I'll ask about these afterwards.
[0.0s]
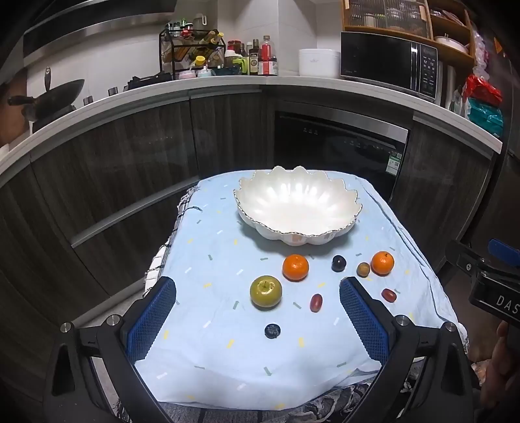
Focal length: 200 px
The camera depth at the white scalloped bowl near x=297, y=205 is 49 cm.
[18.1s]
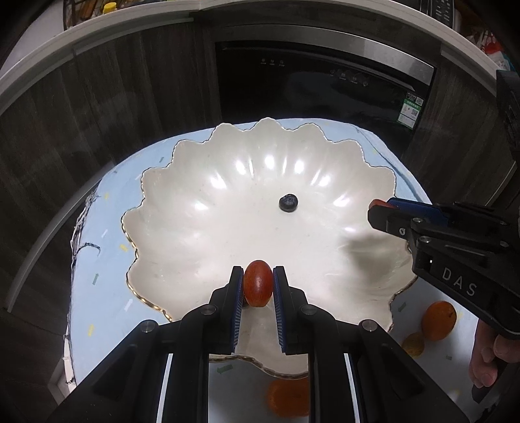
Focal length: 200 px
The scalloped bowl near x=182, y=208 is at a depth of 22 cm.
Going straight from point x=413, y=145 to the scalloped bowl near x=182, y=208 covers 51 cm.
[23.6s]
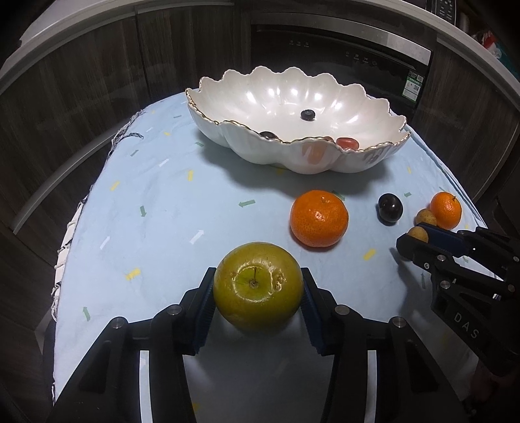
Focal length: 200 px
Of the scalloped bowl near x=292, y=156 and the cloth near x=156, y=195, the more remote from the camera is the cloth.
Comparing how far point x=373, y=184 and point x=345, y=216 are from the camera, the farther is point x=373, y=184.
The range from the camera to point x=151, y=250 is 15 cm.
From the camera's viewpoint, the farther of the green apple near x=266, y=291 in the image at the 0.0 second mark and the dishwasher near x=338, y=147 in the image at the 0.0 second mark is the dishwasher.
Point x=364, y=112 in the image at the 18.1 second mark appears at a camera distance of 37 cm.
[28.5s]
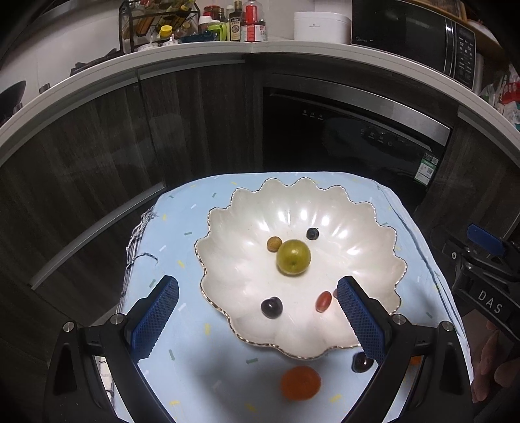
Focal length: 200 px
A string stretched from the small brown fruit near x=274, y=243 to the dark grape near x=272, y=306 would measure 10 cm.
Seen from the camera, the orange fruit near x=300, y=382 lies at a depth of 15 cm.
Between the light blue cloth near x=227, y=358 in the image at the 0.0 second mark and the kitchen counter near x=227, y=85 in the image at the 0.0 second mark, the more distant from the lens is the kitchen counter.
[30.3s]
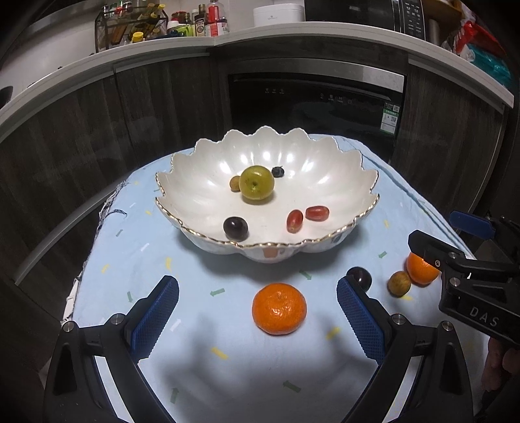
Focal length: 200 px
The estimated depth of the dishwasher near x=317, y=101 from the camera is 48 cm.
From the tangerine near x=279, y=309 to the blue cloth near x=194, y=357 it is 9 cm.
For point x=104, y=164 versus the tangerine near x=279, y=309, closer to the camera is the tangerine near x=279, y=309.
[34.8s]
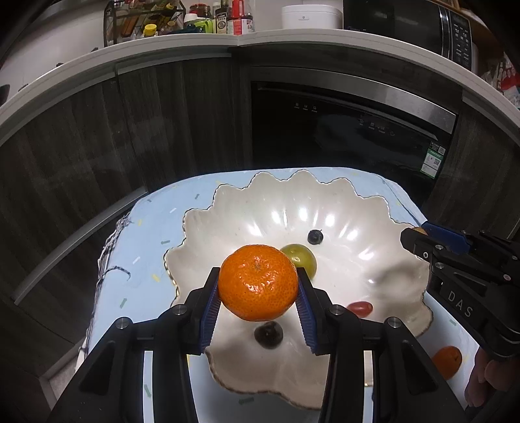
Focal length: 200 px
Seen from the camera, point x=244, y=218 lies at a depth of 27 cm.
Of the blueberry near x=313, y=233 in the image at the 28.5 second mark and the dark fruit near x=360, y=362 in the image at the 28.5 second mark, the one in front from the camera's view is the dark fruit.
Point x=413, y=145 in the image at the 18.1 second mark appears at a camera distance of 34 cm.
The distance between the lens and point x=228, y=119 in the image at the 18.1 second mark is 63 cm.
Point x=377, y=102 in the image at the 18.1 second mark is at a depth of 33 cm.
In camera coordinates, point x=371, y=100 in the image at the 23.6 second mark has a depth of 23 cm.
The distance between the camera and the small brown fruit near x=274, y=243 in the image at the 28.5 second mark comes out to 30 cm.
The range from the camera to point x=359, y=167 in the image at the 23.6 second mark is 16 cm.
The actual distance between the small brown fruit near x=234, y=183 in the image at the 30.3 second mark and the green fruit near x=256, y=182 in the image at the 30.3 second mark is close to 5 cm.
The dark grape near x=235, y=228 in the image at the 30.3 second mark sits 21 cm from the camera.
